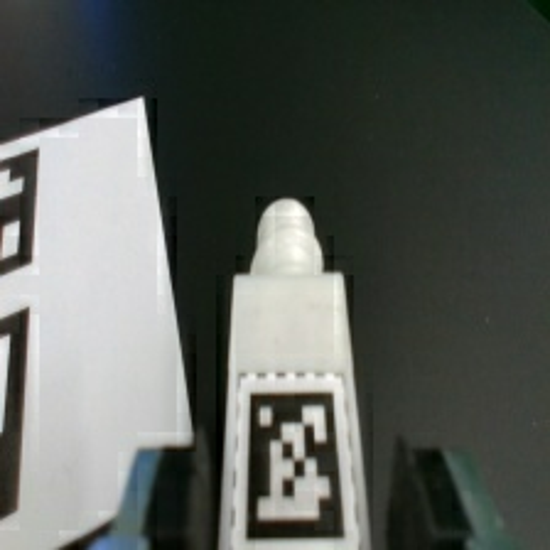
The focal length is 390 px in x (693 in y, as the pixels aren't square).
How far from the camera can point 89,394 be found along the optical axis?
0.422 ft

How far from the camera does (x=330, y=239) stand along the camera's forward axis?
159 millimetres

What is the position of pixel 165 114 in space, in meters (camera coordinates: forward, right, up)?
(0.200, -0.058, 0.045)

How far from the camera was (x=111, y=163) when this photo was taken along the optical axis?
0.597 feet

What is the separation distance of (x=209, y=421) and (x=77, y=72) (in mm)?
159

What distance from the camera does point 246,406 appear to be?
0.295 ft

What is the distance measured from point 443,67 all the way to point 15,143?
22.3cm

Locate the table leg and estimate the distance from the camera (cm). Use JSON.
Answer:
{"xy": [295, 394], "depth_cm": 9.1}

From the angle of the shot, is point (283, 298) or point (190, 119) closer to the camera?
point (283, 298)

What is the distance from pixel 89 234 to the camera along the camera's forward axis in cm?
16.1

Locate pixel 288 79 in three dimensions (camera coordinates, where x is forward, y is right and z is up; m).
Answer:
(0.214, 0.005, 0.059)

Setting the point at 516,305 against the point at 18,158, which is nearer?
the point at 516,305

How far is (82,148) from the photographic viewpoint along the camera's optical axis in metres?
0.187

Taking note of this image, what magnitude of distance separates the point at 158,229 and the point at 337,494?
109 mm

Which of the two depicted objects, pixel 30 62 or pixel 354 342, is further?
pixel 30 62

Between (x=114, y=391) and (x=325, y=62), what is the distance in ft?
0.498

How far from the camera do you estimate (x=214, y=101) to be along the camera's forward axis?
0.671 feet

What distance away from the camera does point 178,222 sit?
0.164 metres
